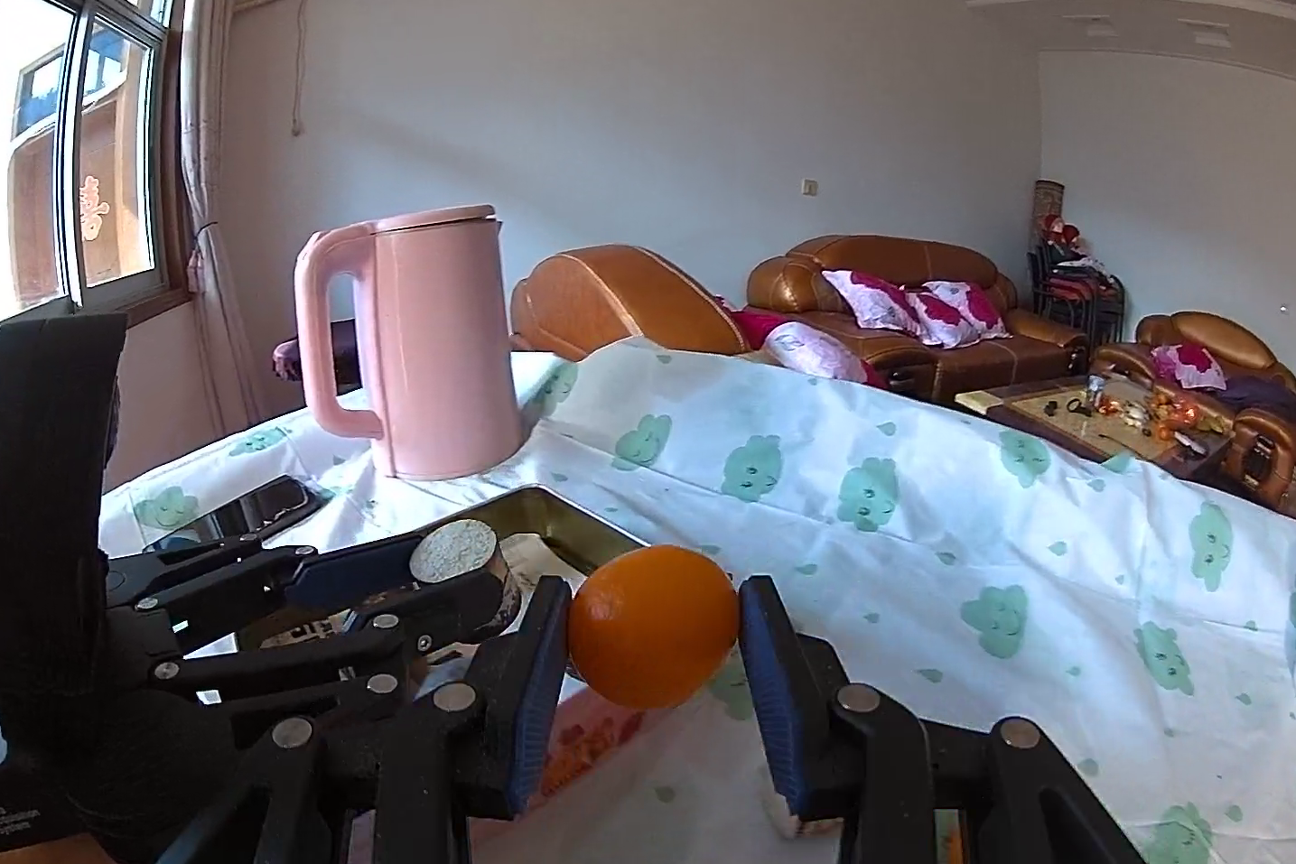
Pick right or left: where is the pink kettle relative to the orange at pixel (656, 618) in the photo?
A) right B) left
=> B
What is the depth of the orange at pixel (656, 618) relative to the pink kettle, as seen from the camera: closer or farther?
A) closer B) farther
=> A
Ignoring horizontal offset, is the orange at pixel (656, 618) down or up from the pink kettle in the frame?
A) down B) up
=> A
Would a 2 cm gap between the fingers be too small for the orange at pixel (656, 618)?
A) No B) Yes
=> B
